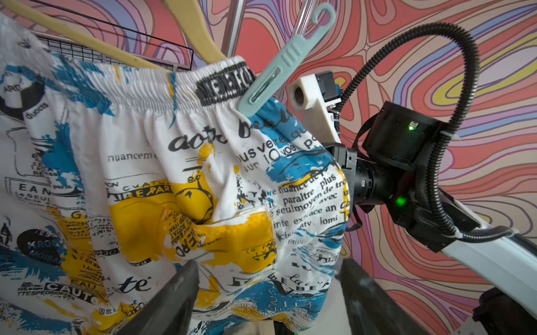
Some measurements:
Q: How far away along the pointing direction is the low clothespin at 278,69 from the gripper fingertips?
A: Approximately 5.5cm.
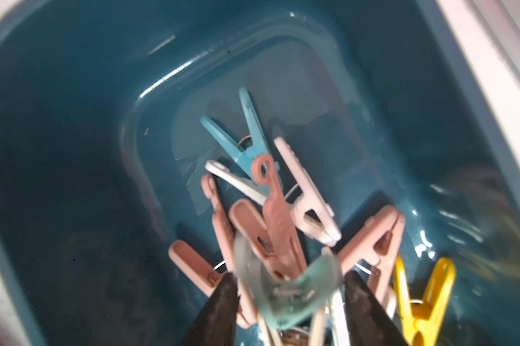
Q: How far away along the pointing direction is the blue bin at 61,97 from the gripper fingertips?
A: Approximately 4.5cm.
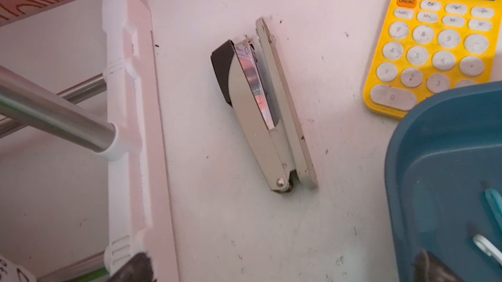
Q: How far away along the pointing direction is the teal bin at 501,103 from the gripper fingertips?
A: Approximately 9.0cm.
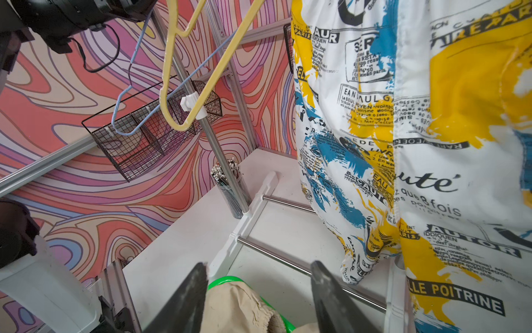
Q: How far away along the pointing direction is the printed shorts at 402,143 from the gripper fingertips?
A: Approximately 12.1cm.
